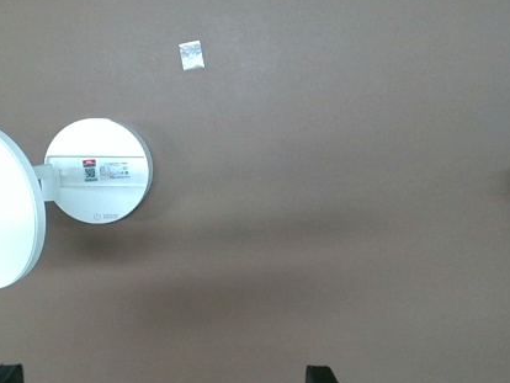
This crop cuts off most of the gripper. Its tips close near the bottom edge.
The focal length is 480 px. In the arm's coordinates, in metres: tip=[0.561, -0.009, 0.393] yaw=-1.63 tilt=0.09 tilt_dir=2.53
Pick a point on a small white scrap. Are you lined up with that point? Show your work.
Small white scrap: at (190, 49)
Going straight down, the gripper lands at: (203, 193)
Gap right in the picture ≈ -0.012 m
Gap up in the picture ≈ 0.163 m
Picture right, in the arm's axes = (cos(yaw), sin(yaw)) = (cos(-1.63), sin(-1.63)) = (-0.059, -0.998)
Picture up, in the arm's axes = (-sin(yaw), cos(yaw)) = (0.998, -0.059)
Move = gap right × picture right + gap up × picture up = -0.012 × (-0.059, -0.998) + 0.163 × (0.998, -0.059) = (0.163, 0.002) m
New position = tip + move = (0.561, -0.009) + (0.163, 0.002) = (0.724, -0.007) m
Length of the move = √(0.163² + 0.002²) = 0.163 m
Lined up (within 0.02 m)? 0.163 ≥ 0.02, so no
